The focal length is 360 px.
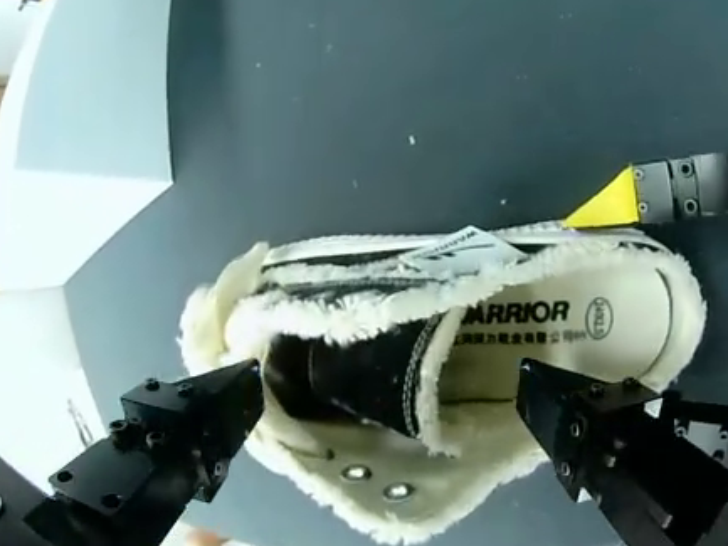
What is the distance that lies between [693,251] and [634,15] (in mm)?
131

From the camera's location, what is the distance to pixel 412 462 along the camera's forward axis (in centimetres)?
11.1

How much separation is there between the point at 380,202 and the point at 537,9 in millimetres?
141

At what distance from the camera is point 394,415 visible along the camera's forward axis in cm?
11.1

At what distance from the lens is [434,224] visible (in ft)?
0.57

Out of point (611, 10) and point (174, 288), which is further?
point (174, 288)

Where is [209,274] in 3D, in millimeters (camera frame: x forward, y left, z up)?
(246, 114, -3)

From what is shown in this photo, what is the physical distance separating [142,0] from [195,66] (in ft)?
0.39

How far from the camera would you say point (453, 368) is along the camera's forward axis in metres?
0.15

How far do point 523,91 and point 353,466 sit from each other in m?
0.18

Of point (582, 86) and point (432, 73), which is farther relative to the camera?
point (432, 73)

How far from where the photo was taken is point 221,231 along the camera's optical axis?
237mm

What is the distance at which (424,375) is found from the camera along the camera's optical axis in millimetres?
105

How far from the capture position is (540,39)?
0.14 meters

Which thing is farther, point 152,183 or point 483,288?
point 152,183

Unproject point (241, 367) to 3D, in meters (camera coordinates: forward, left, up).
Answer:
(0.100, 0.037, -0.029)

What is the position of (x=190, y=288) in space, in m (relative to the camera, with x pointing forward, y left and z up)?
(0.258, 0.137, -0.014)

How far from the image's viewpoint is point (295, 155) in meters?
0.20

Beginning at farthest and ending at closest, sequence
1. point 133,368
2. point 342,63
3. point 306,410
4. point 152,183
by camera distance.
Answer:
point 133,368 → point 152,183 → point 342,63 → point 306,410

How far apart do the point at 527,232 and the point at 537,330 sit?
0.04 m

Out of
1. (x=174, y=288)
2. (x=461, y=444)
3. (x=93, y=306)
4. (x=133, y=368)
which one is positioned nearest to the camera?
(x=461, y=444)

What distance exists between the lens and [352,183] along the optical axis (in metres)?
0.19

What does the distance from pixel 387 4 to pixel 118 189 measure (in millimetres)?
230
